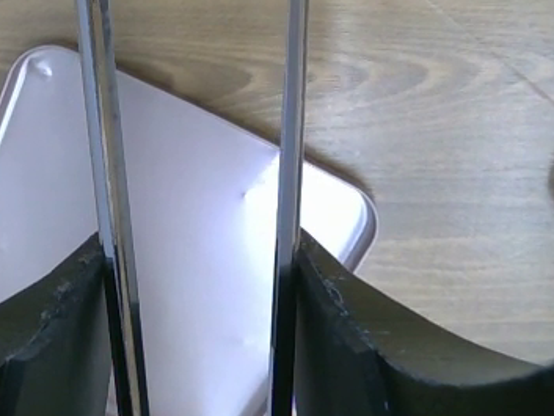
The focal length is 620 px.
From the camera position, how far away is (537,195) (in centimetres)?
29.7

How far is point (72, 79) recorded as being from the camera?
0.277m

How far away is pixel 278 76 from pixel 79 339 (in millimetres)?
197

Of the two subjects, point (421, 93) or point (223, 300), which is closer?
point (421, 93)

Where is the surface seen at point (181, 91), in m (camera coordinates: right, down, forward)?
(-0.045, -0.054, 0.280)

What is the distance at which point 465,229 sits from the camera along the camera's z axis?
0.999 feet

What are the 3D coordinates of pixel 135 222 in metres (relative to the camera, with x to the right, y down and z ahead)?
(-0.071, 0.007, 0.303)

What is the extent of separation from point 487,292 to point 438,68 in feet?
0.379

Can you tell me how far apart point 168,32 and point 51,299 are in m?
0.197

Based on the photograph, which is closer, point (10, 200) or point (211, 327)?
point (10, 200)

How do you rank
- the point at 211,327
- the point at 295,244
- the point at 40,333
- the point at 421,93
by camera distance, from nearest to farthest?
the point at 40,333 < the point at 295,244 < the point at 421,93 < the point at 211,327

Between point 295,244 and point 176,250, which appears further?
point 176,250

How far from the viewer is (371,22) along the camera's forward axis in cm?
26.7

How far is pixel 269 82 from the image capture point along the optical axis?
0.911 ft

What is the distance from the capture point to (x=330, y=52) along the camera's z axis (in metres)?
0.272

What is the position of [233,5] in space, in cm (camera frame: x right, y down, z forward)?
(-2.0, -8.9, 26.5)

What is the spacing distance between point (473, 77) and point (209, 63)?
0.117 meters

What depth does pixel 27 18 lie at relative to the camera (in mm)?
266

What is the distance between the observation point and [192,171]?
29.2 cm

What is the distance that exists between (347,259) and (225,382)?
0.099m

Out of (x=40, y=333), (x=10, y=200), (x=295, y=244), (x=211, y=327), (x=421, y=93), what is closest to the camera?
(x=40, y=333)

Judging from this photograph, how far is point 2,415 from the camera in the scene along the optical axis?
64 millimetres
